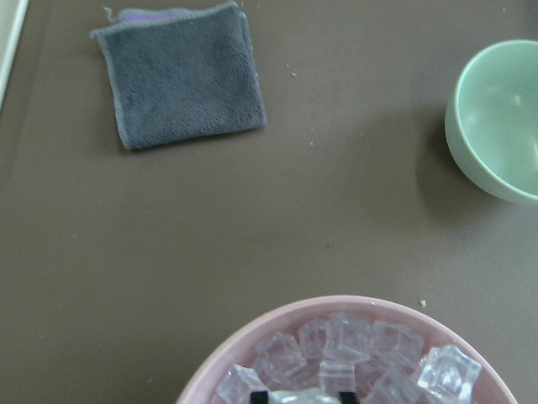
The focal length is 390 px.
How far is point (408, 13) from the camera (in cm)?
38.2
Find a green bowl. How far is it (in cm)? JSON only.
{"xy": [492, 109], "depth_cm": 34.0}
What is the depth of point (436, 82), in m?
0.36
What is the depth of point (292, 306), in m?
0.21
